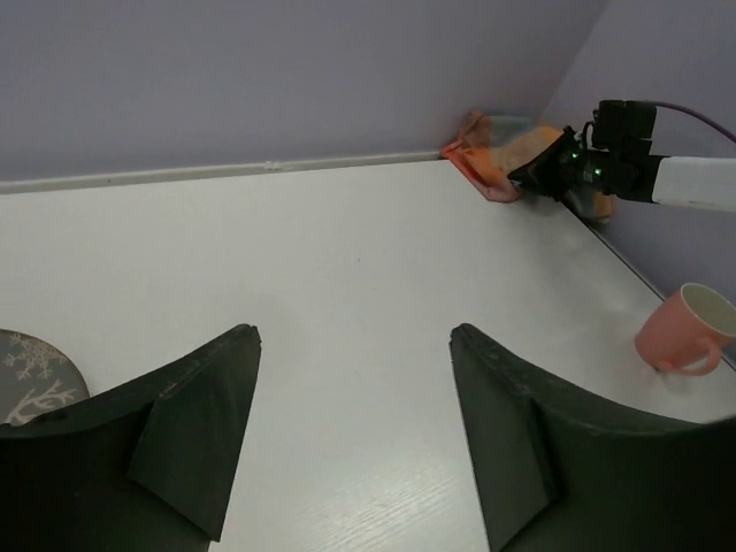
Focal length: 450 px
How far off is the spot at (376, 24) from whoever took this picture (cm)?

59.2 cm

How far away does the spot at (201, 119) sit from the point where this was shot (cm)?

58.4 cm

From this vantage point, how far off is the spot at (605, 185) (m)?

0.595 m

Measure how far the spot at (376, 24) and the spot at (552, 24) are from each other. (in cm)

32.8 cm

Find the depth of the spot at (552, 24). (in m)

0.726 m

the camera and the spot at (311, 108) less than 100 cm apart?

yes

